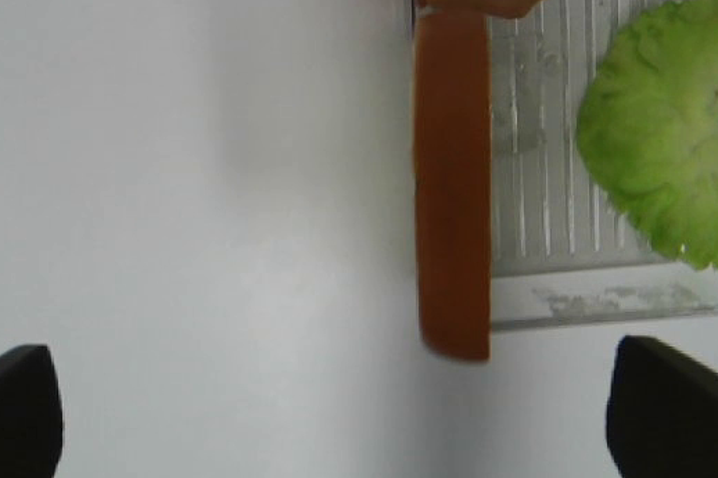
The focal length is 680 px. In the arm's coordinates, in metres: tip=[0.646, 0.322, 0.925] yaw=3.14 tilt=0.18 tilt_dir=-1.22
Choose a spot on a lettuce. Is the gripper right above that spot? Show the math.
Lettuce: at (679, 108)
Going straight down, the gripper lands at: (353, 196)
Offset right in the picture ≈ 0.136 m
Offset up in the picture ≈ 0.043 m
Picture right, in the arm's axes = (cos(yaw), sin(yaw)) = (cos(3.14), sin(3.14)) = (-1.000, 0.002)
Picture up, in the arm's axes = (-sin(yaw), cos(yaw)) = (-0.002, -1.000)
Move = offset right × picture right + offset up × picture up = 0.136 × (-1.000, 0.002) + 0.043 × (-0.002, -1.000) = (-0.136, -0.043) m
New position = tip + move = (0.646, 0.322) + (-0.136, -0.043) = (0.510, 0.279) m
Distance to move = √((-0.136)² + (-0.043)²) = 0.143 m
Lined up (within 0.02 m)? 0.143 ≥ 0.02, so no
